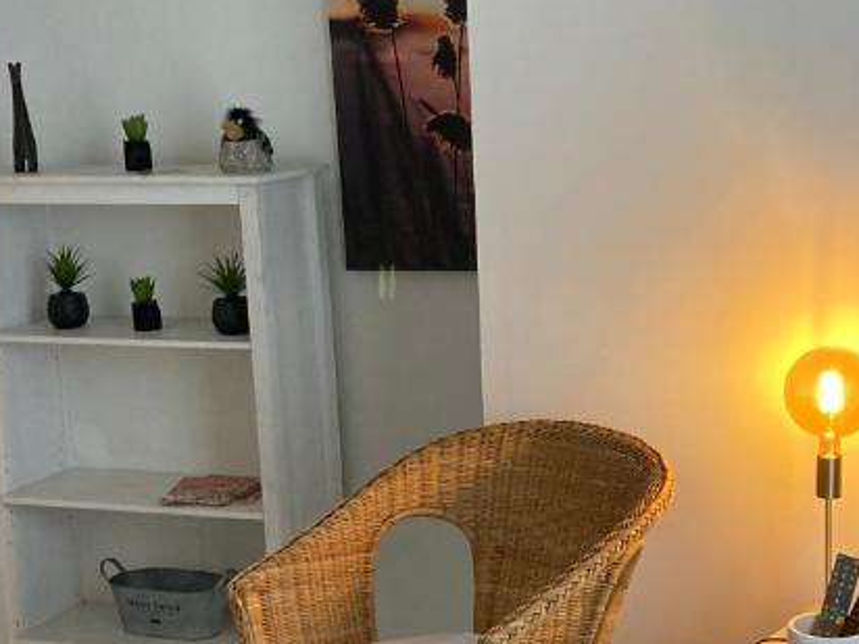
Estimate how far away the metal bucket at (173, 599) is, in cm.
412.5
